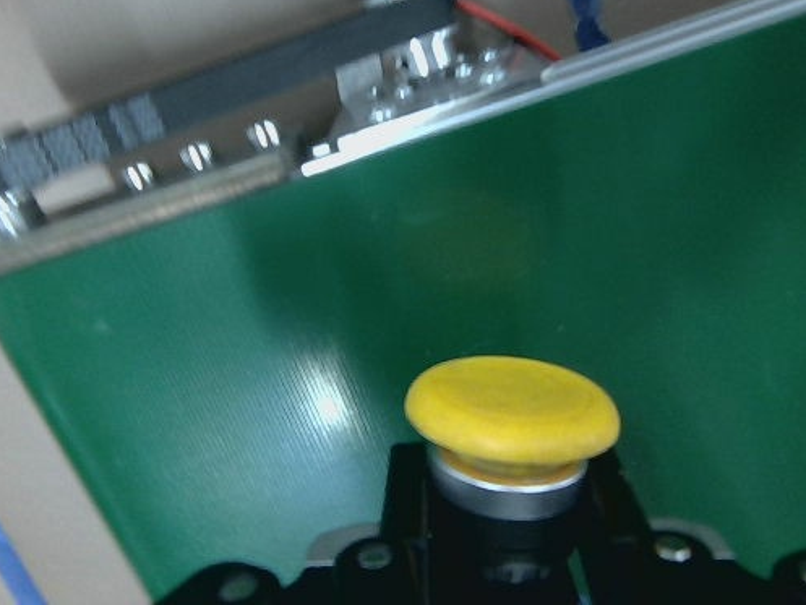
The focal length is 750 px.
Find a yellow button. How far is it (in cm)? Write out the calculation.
Location: (510, 414)
Opposite edges: (405, 409), (619, 422)
Size in the image = sqrt((619 - 405)^2 + (422 - 409)^2) = 214 px
Real size ≈ 4.0 cm
Distance from the camera = focal length * real size / size in the image = 750 * 4.0 / 214 = 14.0 cm
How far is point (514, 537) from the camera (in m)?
0.130
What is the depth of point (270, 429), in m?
0.175
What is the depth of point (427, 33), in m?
0.178
